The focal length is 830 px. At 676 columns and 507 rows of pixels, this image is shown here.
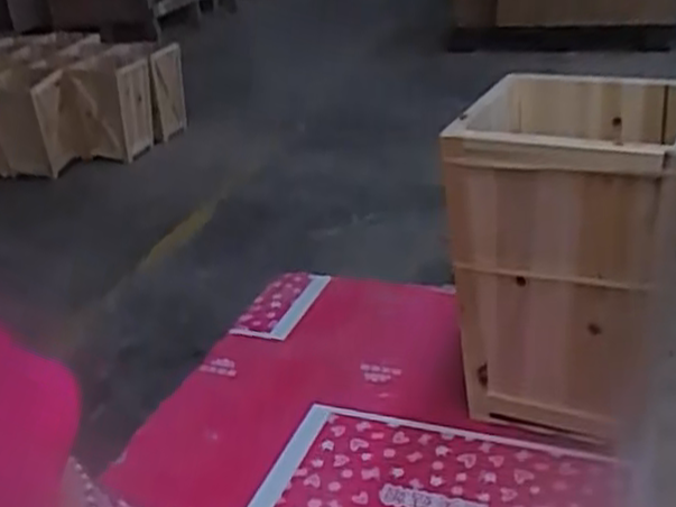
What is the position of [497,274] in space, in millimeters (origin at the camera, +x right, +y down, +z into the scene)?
(177, 23, 933)

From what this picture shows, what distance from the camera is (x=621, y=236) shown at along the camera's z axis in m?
0.961

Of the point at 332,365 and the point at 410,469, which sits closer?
the point at 410,469

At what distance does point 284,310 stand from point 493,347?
458 millimetres

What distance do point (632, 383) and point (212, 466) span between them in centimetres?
50.6

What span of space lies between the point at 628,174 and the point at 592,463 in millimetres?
359

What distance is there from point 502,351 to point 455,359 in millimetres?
136

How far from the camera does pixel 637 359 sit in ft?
2.990

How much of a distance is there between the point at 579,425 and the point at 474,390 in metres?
0.126

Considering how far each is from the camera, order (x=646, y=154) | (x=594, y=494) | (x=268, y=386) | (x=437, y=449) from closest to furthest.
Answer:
(x=646, y=154) → (x=594, y=494) → (x=437, y=449) → (x=268, y=386)

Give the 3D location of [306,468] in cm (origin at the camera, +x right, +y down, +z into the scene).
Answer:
(-3.7, 25.6, 99.0)

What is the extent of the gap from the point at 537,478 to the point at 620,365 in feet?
0.527

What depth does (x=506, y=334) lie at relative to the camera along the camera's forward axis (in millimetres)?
974

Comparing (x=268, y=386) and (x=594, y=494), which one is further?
(x=268, y=386)

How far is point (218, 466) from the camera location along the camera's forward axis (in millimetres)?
1027

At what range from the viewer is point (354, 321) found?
1.275m

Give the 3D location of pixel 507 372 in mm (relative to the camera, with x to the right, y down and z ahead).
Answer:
(202, 143, 1000)

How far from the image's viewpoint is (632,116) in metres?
0.992

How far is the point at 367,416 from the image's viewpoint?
108.0 cm

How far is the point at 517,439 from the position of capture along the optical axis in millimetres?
1007

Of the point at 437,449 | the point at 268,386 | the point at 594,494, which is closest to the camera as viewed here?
the point at 594,494

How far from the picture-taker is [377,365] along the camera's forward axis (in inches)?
46.68
